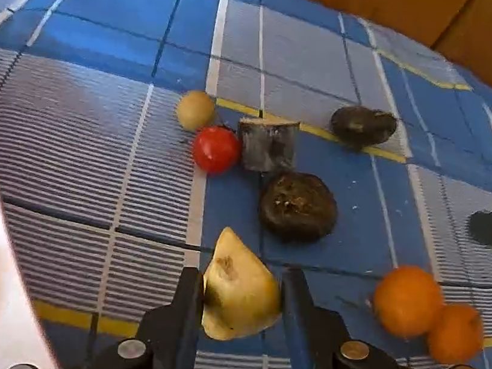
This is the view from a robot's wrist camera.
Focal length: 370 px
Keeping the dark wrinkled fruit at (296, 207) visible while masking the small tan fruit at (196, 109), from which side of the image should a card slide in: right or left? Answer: Left
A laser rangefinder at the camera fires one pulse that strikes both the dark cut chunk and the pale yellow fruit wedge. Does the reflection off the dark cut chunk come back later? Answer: Yes
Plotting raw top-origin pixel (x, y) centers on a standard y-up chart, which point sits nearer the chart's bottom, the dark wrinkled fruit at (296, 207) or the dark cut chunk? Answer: The dark cut chunk
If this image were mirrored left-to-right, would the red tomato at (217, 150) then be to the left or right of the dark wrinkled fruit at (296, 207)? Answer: Right
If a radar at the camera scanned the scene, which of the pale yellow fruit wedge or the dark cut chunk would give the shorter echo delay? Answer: The pale yellow fruit wedge
